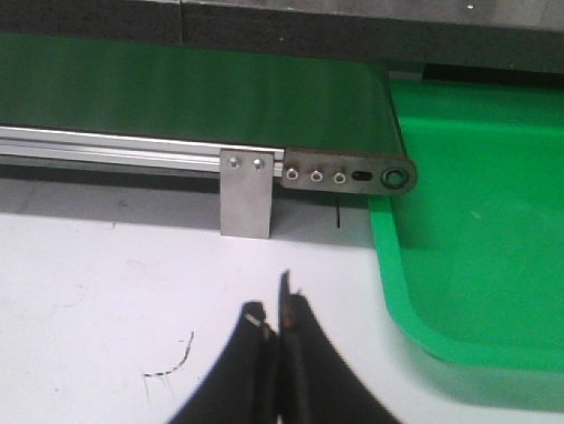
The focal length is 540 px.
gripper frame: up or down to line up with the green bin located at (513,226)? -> Down
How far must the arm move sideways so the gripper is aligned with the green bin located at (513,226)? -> Right: 171 millimeters
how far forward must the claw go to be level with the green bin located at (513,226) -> Roughly 260 millimeters
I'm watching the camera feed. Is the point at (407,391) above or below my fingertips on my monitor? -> Below
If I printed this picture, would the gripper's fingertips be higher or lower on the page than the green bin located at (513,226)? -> Lower
